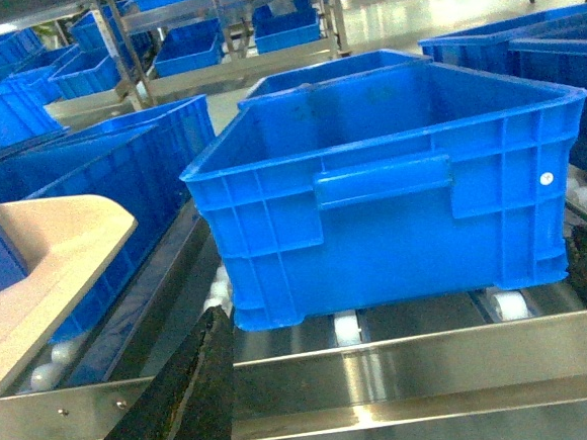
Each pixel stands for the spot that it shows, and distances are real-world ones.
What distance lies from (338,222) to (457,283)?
0.131m

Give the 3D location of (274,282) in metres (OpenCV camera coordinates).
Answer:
(-0.017, 0.059, 0.379)

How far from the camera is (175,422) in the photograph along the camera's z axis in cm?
6.9

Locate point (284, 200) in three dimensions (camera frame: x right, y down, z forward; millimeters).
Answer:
(-7, -16, 338)

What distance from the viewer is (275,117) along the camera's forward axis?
750 mm

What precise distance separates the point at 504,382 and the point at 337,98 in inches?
21.08

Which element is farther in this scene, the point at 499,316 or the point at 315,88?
the point at 315,88

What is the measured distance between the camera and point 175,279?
0.534m

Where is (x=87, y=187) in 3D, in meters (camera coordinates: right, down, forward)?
(-0.265, -0.042, 0.521)

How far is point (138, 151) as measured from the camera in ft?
2.222

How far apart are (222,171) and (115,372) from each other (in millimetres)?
226

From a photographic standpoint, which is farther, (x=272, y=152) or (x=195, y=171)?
(x=272, y=152)

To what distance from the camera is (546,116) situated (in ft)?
0.999

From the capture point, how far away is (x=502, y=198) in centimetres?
33.3

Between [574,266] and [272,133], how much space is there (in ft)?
2.284

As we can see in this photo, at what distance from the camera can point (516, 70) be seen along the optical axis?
0.686m

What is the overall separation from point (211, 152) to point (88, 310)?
233 mm

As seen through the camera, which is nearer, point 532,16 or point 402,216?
point 402,216

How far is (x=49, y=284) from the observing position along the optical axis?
27.8 centimetres

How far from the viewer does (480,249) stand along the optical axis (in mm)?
358

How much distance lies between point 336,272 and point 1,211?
27.1 centimetres
